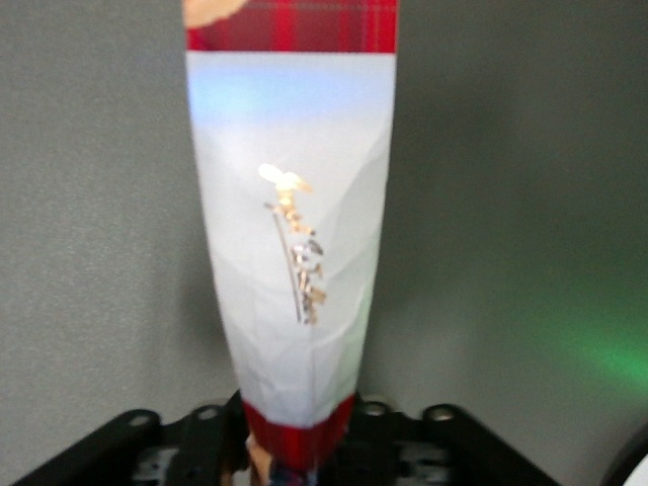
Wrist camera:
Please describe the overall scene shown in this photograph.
A white package with red ends and shiny gold lettering is held upright by a black gripper in front of a plain grey surface. The upper red end has a plaid pattern, and a faint green glow is visible on the grey surface at the right.
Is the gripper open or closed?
Closed around an item
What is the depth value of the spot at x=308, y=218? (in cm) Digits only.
7.2
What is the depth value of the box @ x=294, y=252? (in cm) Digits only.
7.3
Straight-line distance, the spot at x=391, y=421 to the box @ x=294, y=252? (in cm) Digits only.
6.6
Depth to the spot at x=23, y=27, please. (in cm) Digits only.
12.8
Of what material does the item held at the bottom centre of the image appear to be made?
It appears to be made of thin card or paper with metallic foil lettering.
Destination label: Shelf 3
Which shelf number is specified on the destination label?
Shelf 3
